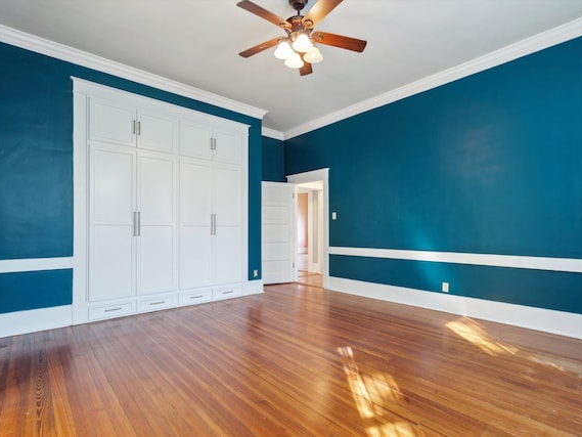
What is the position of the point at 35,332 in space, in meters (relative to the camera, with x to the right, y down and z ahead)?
(-2.77, 1.23, 3.27)

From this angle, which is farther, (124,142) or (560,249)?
(124,142)

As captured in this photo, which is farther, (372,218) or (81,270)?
(372,218)

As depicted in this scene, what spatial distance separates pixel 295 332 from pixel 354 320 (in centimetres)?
81

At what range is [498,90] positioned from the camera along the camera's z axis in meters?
3.49

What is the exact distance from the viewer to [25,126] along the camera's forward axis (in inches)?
130

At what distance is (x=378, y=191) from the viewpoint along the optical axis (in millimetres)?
4769

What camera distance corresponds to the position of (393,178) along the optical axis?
15.0 feet

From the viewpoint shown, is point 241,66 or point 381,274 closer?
point 241,66

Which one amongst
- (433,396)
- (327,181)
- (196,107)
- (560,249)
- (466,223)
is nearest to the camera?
(433,396)

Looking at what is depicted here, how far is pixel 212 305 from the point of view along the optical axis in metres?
4.37

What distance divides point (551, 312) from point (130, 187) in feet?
16.9

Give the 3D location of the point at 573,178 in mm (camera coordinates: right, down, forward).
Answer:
(2945, -415, 2967)

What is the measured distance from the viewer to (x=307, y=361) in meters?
2.47

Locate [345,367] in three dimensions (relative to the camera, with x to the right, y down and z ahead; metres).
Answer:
(0.44, 1.20, 2.35)

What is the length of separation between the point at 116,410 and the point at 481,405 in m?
2.28

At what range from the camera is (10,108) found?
10.7ft

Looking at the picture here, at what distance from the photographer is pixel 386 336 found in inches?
119

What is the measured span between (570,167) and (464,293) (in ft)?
5.89

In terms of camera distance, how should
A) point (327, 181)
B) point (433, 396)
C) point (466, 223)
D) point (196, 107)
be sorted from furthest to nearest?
1. point (327, 181)
2. point (196, 107)
3. point (466, 223)
4. point (433, 396)

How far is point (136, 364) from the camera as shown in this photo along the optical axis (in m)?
2.47

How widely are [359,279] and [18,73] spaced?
519 centimetres

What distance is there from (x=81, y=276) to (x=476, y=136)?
5146 millimetres
